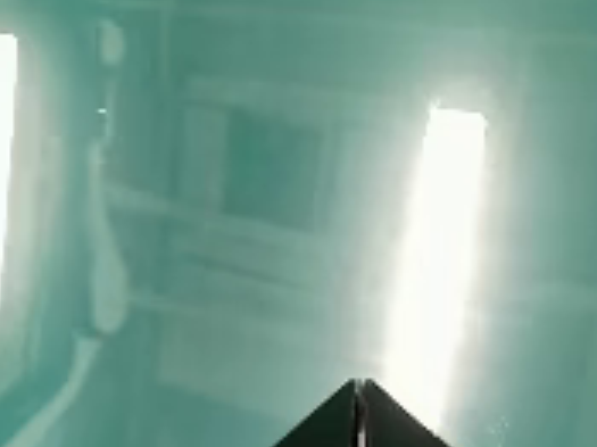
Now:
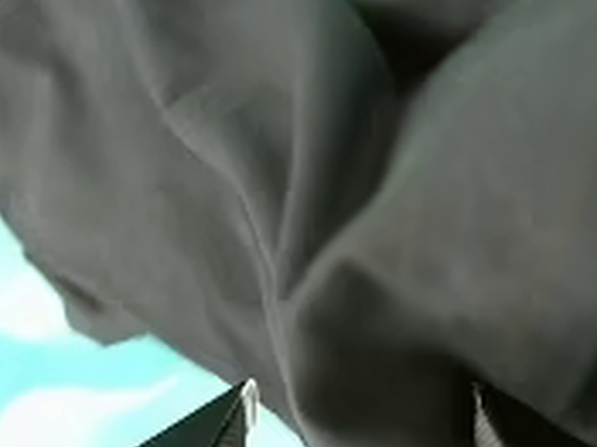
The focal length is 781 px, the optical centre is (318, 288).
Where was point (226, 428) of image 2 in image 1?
on the gripper
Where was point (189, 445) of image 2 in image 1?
on the gripper
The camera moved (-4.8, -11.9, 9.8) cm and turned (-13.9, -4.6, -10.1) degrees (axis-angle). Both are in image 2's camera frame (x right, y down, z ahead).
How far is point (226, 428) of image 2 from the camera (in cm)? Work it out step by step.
Same point in image 1: it moves with the camera, so can't triangulate
Depth by eye ≈ 14.3 cm
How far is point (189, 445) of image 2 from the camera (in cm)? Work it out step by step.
Same point in image 1: it moves with the camera, so can't triangulate
Depth by eye ≈ 13.4 cm
